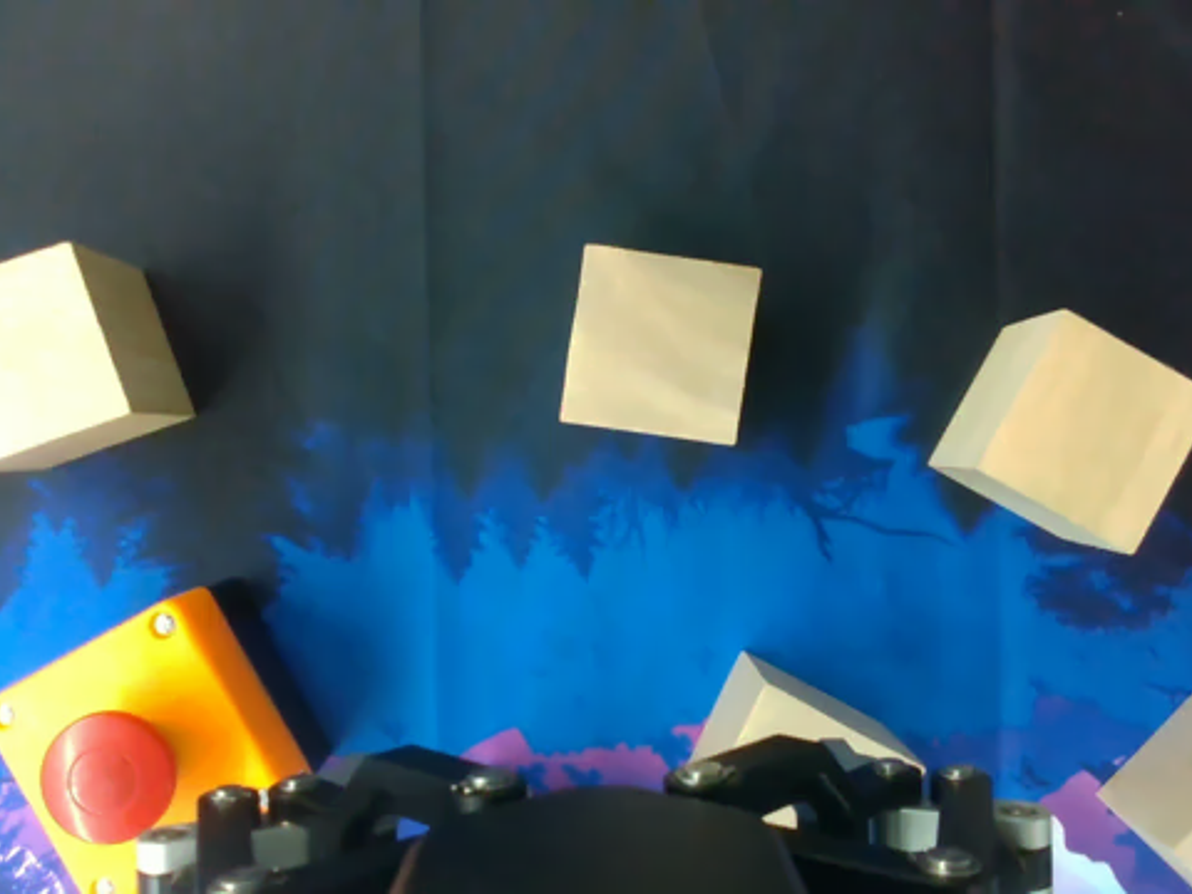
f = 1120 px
Input: In a left-to-right scan of the image, is the orange button block @ (142,723) met before or after the midpoint?
Output: before
Input: Does dragging the red button @ (108,768) rightward take it away from the middle of the image?
Output: no
Input: Trimming one side off the image so that the red button @ (108,768) stays in, which side goes, the right or left?
Output: right
